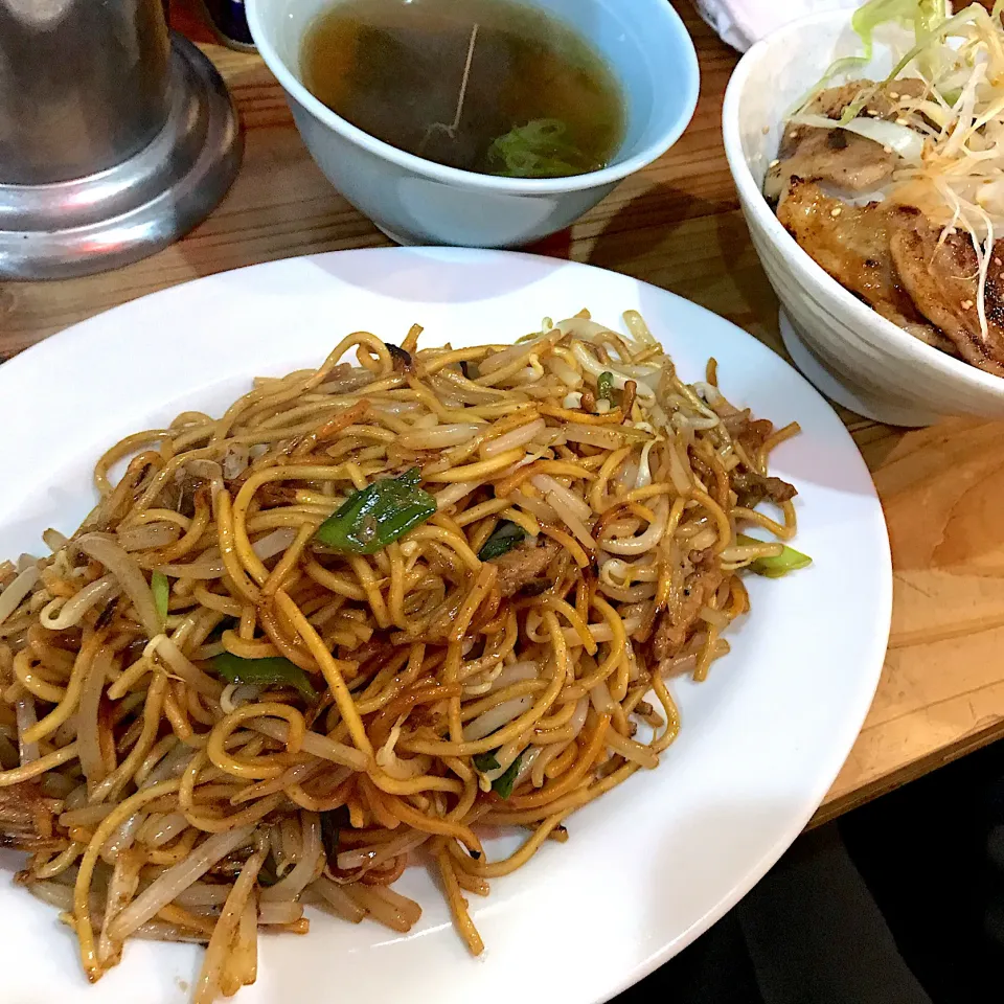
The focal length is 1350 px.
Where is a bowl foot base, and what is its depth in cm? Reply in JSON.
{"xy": [847, 391], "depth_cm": 43.7}
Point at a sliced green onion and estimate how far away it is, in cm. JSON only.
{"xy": [378, 515], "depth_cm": 34.1}
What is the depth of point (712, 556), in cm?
38.6
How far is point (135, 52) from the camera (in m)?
0.418
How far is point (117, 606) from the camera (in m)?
0.347
